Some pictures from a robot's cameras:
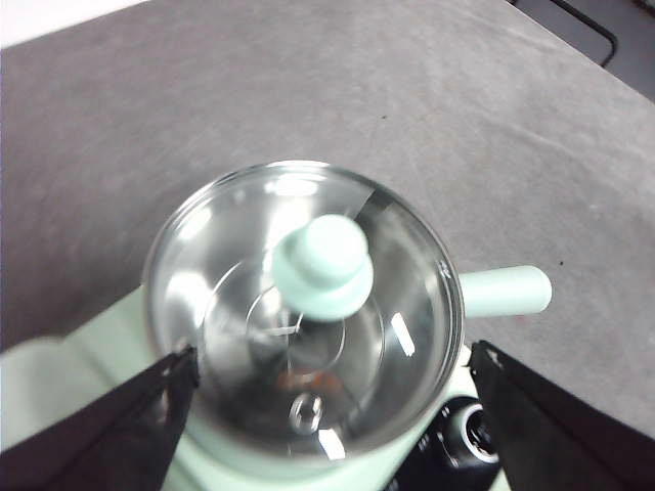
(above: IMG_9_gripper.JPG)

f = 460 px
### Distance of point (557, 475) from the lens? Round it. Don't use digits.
Eight centimetres

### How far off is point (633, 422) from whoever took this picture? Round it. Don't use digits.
Thirty-nine centimetres

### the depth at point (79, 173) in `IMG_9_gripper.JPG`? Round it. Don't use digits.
Forty centimetres

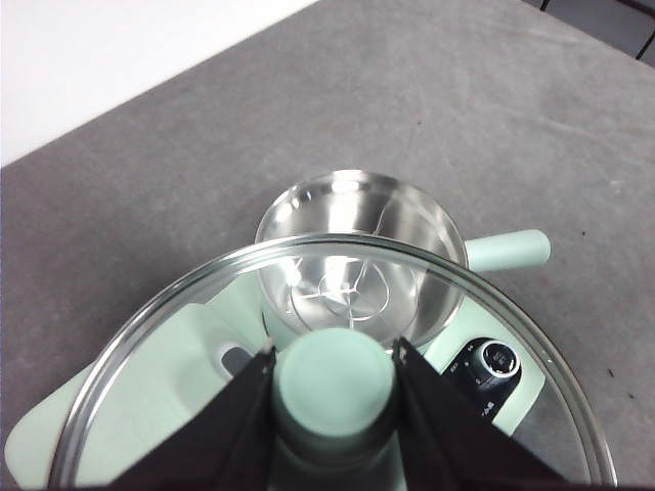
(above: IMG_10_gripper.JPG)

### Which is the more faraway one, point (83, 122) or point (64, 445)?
Point (83, 122)

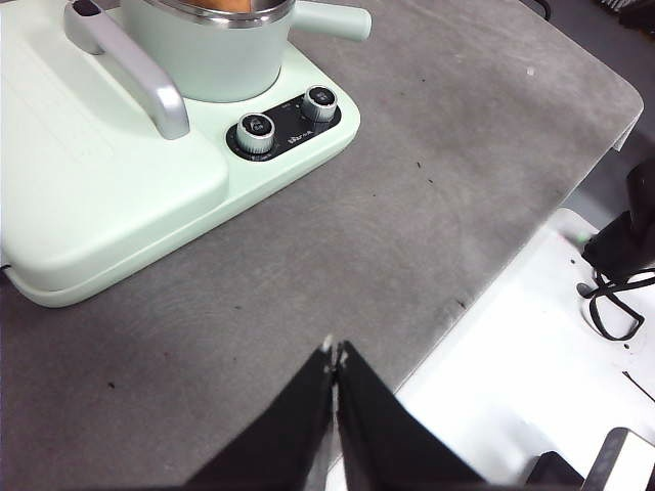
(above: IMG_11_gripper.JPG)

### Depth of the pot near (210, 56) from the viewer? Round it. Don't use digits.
Forty centimetres

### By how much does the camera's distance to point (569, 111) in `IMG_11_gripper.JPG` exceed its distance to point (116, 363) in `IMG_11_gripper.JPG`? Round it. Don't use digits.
Thirty-seven centimetres

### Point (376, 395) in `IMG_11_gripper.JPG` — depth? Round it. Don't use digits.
Nine centimetres

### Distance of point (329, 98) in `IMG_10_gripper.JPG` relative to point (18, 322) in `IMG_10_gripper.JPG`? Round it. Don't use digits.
Forty-four centimetres

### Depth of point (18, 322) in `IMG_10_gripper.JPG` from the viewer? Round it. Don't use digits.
Forty-three centimetres

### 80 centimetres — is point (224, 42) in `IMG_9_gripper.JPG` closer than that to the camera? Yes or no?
Yes

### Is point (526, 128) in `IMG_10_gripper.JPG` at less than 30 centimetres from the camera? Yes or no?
No

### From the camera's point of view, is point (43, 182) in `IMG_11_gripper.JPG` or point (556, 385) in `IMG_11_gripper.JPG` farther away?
Point (556, 385) in `IMG_11_gripper.JPG`

